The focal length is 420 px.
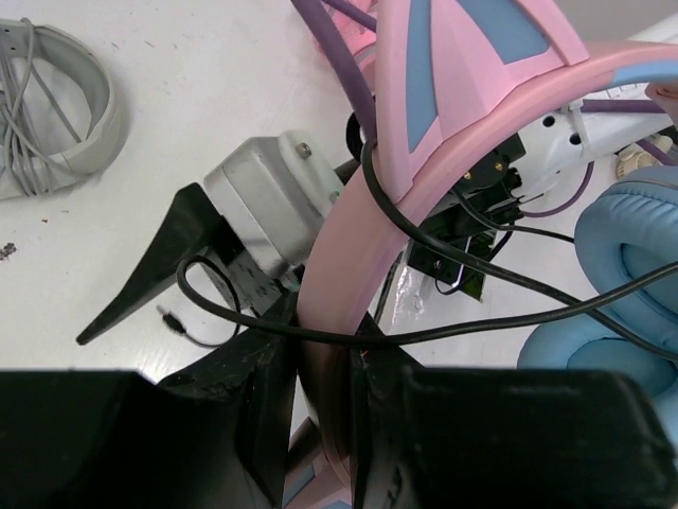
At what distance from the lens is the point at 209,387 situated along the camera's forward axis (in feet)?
0.23

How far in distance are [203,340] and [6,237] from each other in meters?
0.22

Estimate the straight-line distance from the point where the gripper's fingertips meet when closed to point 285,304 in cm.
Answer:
1.9

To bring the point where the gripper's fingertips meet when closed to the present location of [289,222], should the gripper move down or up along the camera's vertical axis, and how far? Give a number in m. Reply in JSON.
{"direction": "up", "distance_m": 0.029}

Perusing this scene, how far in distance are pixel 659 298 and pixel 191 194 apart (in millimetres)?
201

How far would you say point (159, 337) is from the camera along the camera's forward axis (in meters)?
0.43

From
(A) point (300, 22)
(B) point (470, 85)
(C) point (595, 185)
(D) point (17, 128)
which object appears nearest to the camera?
(B) point (470, 85)

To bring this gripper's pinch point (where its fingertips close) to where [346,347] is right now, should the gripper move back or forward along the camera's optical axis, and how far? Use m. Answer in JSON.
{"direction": "back", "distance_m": 0.046}

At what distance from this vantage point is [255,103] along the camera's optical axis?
1.694 ft

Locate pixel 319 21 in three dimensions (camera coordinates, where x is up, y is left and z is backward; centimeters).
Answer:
(5.7, 0.5, -10.0)

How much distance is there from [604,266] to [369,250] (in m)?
0.13

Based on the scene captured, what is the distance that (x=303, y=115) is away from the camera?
1.753 feet

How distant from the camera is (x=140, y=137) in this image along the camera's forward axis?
464mm

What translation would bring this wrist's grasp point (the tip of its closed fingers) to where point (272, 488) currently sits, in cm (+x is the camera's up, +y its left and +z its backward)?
(-3.4, 0.8, 5.9)

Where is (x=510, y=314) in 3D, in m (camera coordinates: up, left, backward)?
(-0.077, -0.235, -0.571)

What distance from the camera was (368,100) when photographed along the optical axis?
0.10 metres

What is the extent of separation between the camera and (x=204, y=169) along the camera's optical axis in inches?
18.92

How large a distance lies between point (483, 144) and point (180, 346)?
41.4 centimetres

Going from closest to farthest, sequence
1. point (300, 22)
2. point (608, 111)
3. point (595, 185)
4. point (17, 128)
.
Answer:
point (608, 111), point (17, 128), point (300, 22), point (595, 185)

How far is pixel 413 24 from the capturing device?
75mm

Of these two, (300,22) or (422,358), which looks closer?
(422,358)

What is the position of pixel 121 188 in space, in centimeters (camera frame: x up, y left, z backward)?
(7.6, 23.5, -44.7)

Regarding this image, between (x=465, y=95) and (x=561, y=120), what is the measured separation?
20.2 centimetres

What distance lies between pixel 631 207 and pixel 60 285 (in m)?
0.47

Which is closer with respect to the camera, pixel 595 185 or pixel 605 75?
pixel 605 75

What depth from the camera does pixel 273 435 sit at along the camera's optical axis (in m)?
0.09

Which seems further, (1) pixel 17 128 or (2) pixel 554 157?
(1) pixel 17 128
